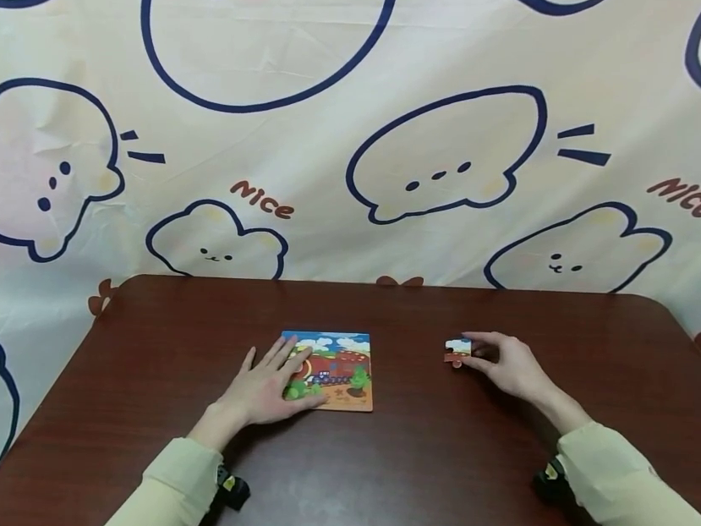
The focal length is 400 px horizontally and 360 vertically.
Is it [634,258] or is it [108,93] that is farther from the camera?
[634,258]

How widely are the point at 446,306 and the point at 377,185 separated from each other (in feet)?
0.968

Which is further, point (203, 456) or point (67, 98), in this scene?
point (67, 98)

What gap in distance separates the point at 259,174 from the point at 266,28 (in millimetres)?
210

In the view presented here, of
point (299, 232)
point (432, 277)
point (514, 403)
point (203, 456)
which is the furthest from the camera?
point (432, 277)

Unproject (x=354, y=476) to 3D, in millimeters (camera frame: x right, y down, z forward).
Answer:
(4, 297, 514)

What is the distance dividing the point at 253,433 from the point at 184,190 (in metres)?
0.414

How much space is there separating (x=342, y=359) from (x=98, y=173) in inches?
19.70

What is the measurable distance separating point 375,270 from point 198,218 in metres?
0.335

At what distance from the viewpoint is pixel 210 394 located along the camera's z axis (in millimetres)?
584

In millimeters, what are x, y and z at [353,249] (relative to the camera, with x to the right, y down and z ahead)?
(4, -27, 728)

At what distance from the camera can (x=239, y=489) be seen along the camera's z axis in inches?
18.56

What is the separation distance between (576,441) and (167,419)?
50.3 centimetres

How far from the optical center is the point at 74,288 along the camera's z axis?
23.52 inches

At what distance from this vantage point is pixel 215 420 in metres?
0.473

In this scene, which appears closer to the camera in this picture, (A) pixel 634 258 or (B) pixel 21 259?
(B) pixel 21 259

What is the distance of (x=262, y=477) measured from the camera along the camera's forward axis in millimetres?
506

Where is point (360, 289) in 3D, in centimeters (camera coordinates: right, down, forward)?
(1.8, 5.7, 78.3)

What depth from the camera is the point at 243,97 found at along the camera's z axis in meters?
0.489

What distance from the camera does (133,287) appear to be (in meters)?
0.744

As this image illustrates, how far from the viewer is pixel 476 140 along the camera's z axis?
584 mm

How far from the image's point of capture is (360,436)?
55.2 centimetres

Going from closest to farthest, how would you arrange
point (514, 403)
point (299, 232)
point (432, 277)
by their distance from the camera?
point (514, 403), point (299, 232), point (432, 277)
